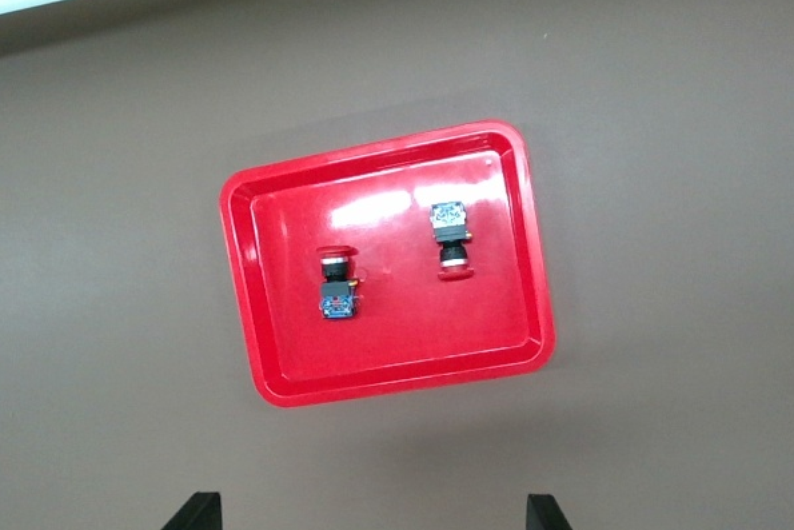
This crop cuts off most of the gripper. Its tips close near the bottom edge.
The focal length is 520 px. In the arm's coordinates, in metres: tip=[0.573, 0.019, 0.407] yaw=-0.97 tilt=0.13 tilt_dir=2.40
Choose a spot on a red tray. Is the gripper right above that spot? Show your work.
Red tray: pixel (421, 331)
Spot straight below the gripper: (446, 322)
Gap right in the image ~ -0.028 m
Gap up in the image ~ -0.011 m
Image right, in the arm's axes = (cos(yaw), sin(yaw)) = (cos(-0.97), sin(-0.97)) = (0.565, -0.825)
Image up, in the arm's axes = (-sin(yaw), cos(yaw)) = (0.825, 0.565)
Move = gap right * image right + gap up * image up = -0.028 * (0.565, -0.825) + (-0.011) * (0.825, 0.565) = (-0.025, 0.017) m
Target = tip + move = (0.573, 0.019) + (-0.025, 0.017) = (0.548, 0.036) m
Distance to move = sqrt((-0.025)**2 + 0.017**2) = 0.030 m
Lined up (within 0.02 m)? 0.030 >= 0.02, so no
